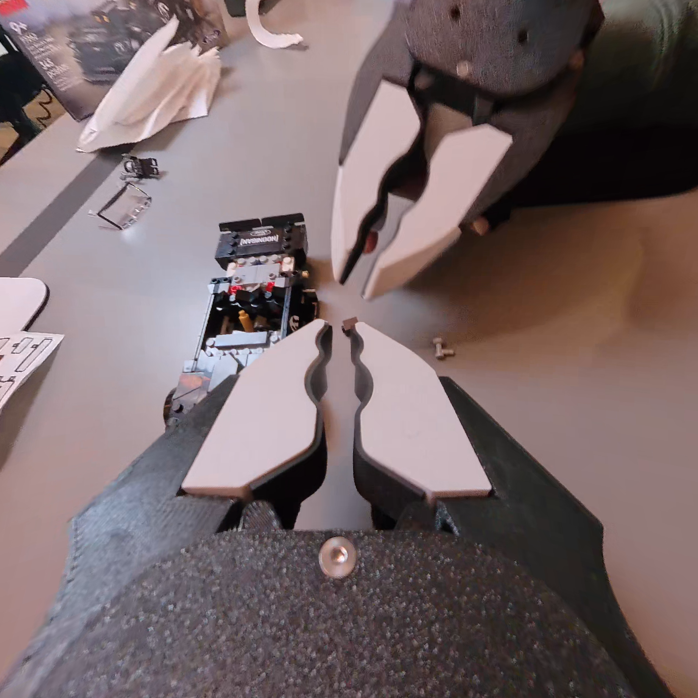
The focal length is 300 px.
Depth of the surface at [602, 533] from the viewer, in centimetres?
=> 13 cm.
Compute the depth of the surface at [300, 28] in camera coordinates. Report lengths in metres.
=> The surface at [300, 28] sits about 0.48 m away.
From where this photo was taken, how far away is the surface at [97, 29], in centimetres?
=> Depth: 38 cm.
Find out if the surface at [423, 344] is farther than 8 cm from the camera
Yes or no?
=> Yes
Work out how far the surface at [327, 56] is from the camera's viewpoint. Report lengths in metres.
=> Maybe 0.41 m.
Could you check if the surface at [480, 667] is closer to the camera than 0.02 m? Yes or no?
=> No
